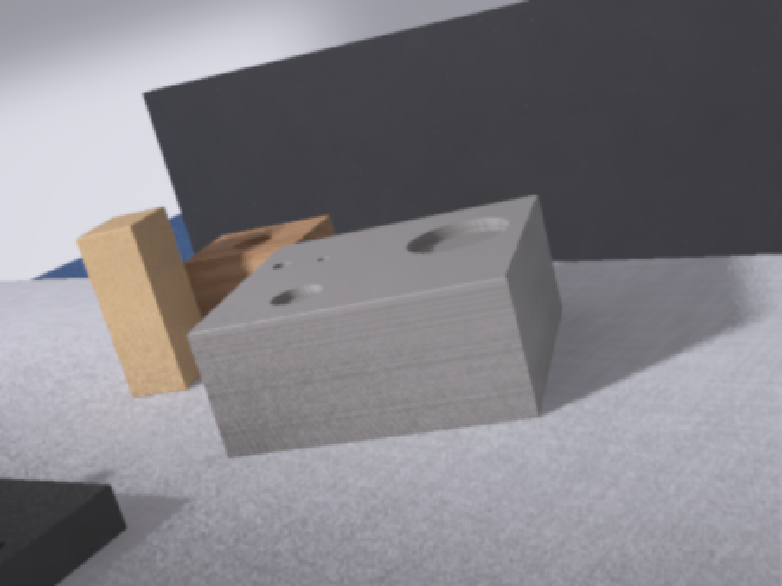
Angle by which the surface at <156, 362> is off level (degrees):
90
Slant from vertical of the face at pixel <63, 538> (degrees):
0
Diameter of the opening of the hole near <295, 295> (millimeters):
24
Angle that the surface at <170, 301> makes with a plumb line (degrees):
0
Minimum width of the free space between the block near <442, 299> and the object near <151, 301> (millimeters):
61
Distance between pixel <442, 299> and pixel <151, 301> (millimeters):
198
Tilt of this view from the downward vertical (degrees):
74
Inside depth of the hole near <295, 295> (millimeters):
4
